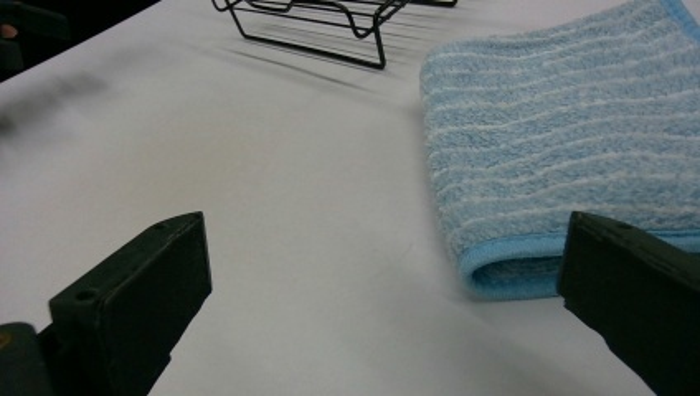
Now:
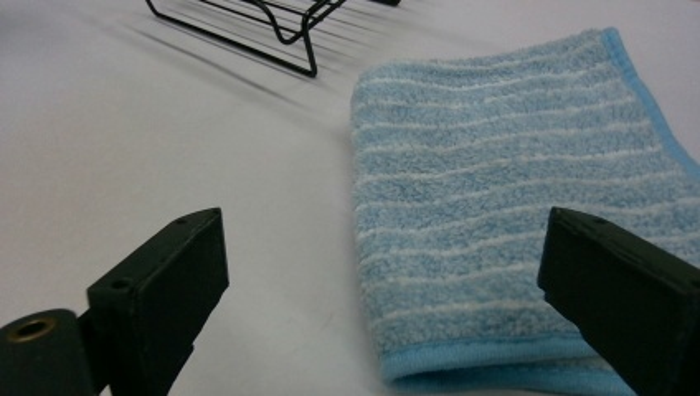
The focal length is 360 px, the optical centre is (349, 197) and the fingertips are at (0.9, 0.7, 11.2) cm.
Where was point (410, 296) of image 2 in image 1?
[484, 209]
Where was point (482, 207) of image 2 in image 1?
[546, 144]
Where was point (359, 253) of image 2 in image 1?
[434, 188]
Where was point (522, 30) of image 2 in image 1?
[576, 10]
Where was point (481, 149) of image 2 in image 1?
[541, 101]
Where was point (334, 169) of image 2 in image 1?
[406, 135]
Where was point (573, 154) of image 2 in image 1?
[634, 97]
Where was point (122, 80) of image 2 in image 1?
[221, 86]
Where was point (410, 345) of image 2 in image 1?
[486, 241]
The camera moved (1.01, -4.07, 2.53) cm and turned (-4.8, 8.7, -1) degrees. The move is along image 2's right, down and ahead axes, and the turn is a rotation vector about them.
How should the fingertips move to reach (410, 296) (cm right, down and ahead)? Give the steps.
Same point in image 1: (484, 209)
Lens distortion: small
With the camera's turn undone = (484, 209) rotated by (4.8, -8.7, 1) degrees = (425, 181)
Parallax in y = 181 - 296 = -115 px
Pixels from centre = 181 - 197 = -16 px
Depth = (focal length * move down - pixels from centre * move ahead) / parallax = (360 * (-4.07) - (-16) * 2.53) / (-115) = (-1465.2 - (-40.48)) / (-115) = -1424.72 / (-115) = 12.4 cm
Right of the camera = (x - centre x) * depth / focal length = (410 - 349) * 12.4 / 360 = 2.1 cm
Down from the camera = (y - centre y) * depth / focal length = (296 - 197) * 12.4 / 360 = 3.4 cm
Offset = (right, down, depth) - fingertips = (2.1, 3.4, 12.4) - (0.9, 0.7, 11.2) = (1.2, 2.7, 1.2) cm
Between the fingers? no
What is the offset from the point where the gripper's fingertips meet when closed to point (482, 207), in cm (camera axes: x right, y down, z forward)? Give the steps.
Same point in image 1: (546, 144)
Lens distortion: small
With the camera's turn undone = (546, 144) rotated by (4.8, -8.7, 1) degrees = (483, 120)
Parallax in y = 120 - 207 = -87 px
Pixels from centre = 120 - 197 = -77 px
Depth = (focal length * move down - pixels from centre * move ahead) / parallax = (360 * (-4.07) - (-77) * 2.53) / (-87) = (-1465.2 - (-194.81)) / (-87) = -1270.39 / (-87) = 14.6 cm
Right of the camera = (x - centre x) * depth / focal length = (482 - 349) * 14.6 / 360 = 5.4 cm
Down from the camera = (y - centre y) * depth / focal length = (207 - 197) * 14.6 / 360 = 0.4 cm
Offset = (right, down, depth) - fingertips = (5.4, 0.4, 14.6) - (0.9, 0.7, 11.2) = (4.5, -0.3, 3.4) cm
Between the fingers? no
